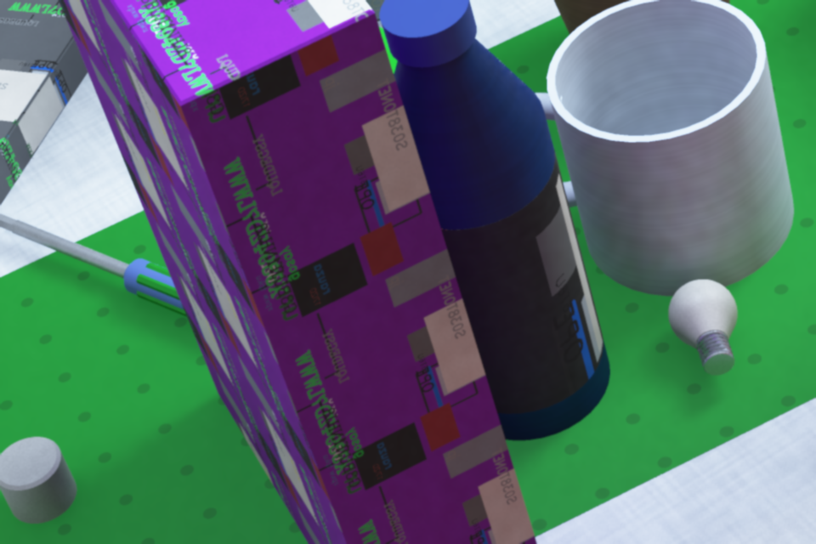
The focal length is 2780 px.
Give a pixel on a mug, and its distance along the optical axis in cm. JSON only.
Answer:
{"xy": [681, 178], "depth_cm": 100.8}

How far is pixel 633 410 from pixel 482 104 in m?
0.152

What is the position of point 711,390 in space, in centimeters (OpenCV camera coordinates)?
(11.1, 4.3, 101.3)

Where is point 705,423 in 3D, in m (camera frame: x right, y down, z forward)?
(0.107, 0.055, 1.002)

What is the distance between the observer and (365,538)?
877 mm

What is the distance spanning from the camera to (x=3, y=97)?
119.7cm

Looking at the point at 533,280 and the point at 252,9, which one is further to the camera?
the point at 533,280

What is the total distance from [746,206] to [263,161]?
12.06 inches

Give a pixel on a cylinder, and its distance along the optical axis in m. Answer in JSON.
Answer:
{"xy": [36, 480], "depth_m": 1.028}

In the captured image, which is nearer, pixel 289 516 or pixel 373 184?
pixel 373 184

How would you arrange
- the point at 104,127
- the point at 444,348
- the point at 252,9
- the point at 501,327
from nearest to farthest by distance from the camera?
the point at 252,9 → the point at 444,348 → the point at 501,327 → the point at 104,127

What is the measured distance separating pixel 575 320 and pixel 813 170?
0.146 m

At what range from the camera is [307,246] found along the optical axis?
796mm

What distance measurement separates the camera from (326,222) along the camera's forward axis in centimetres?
79.3

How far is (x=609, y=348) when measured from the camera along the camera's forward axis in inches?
40.93

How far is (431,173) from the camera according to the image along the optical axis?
0.929 m

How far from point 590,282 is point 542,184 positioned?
127 millimetres

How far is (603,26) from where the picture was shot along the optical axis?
41.42 inches

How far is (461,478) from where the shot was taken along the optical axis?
0.879 m
